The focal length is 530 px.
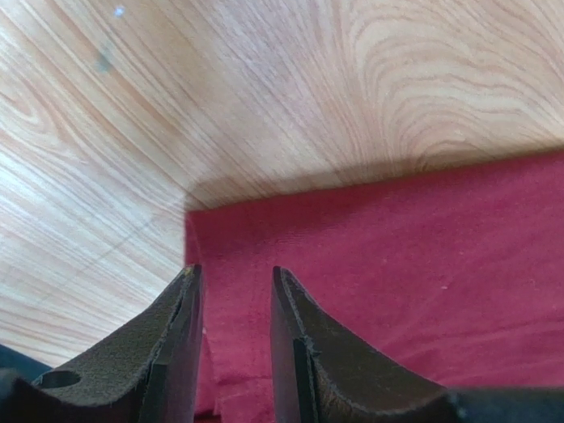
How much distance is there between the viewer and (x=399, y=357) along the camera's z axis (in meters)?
0.25

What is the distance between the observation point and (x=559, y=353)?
28.5cm

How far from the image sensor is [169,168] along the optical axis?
159mm

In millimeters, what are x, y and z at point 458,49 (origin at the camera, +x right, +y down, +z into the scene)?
(52, -48, 162)

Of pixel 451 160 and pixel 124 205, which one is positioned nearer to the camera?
pixel 124 205

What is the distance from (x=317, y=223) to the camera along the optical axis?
189 mm

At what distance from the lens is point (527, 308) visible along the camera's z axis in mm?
254

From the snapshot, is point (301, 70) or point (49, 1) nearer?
point (49, 1)

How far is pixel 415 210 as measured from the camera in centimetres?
19.7

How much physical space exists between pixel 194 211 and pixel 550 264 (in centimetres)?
16.2

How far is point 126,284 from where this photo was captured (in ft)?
0.60

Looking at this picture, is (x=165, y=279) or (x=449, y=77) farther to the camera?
(x=165, y=279)

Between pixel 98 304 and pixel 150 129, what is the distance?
74 mm

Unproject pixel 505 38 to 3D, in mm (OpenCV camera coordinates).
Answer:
(67, -52, 164)

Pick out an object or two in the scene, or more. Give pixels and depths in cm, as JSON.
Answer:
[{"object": "shirt", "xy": [504, 246], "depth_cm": 22.3}]

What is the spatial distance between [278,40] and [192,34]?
2.4 cm

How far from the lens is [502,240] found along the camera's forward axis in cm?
22.1
